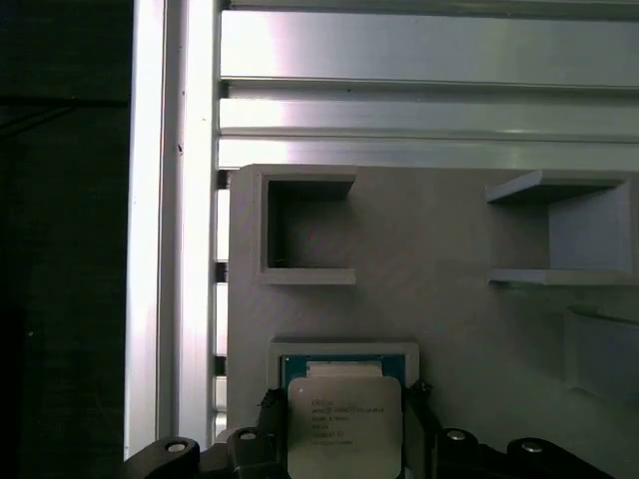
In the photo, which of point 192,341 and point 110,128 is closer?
point 192,341

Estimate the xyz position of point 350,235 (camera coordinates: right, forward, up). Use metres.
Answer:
(0.014, 0.166, 0.004)

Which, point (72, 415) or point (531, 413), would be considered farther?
point (72, 415)

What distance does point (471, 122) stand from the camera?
17.6 centimetres

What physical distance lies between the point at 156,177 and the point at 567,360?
0.19 metres

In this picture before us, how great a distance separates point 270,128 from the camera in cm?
17.4

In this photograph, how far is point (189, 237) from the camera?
0.562 feet

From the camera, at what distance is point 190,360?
169 mm

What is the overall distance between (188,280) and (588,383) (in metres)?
0.17

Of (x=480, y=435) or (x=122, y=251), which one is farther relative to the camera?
(x=122, y=251)

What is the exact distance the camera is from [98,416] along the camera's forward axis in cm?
97.2

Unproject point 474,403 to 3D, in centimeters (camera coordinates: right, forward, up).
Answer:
(6.5, 16.4, -6.6)

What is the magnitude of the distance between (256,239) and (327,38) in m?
0.10

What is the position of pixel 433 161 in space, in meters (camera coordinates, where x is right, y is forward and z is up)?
(0.051, 0.175, 0.037)

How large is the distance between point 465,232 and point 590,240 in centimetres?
4.4

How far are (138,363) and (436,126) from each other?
166 millimetres

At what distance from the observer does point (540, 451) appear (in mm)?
103

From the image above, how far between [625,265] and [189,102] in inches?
7.00

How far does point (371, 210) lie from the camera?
167mm

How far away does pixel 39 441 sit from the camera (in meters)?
0.97

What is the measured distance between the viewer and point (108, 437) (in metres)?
0.97
